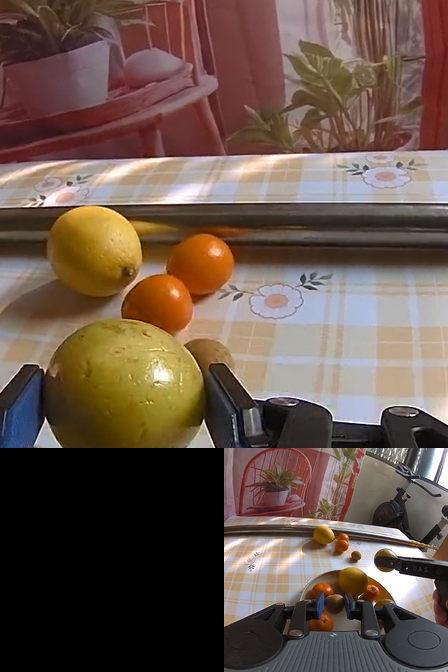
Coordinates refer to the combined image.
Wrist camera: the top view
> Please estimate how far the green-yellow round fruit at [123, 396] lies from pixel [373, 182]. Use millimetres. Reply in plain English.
The vector from the green-yellow round fruit at [123, 396] to pixel [373, 182] has a length of 341 millimetres.
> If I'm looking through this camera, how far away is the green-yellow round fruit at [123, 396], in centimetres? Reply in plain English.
Seen from the camera, the green-yellow round fruit at [123, 396] lies at a depth of 12.1 centimetres.
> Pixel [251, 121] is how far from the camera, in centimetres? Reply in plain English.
The distance from the camera to pixel [251, 121] is 85.6 centimetres.
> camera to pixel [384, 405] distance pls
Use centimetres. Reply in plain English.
Seen from the camera, pixel [384, 405] lies at a depth of 24.7 centimetres.
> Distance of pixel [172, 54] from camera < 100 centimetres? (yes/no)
yes
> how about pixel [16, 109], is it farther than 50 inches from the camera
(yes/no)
no
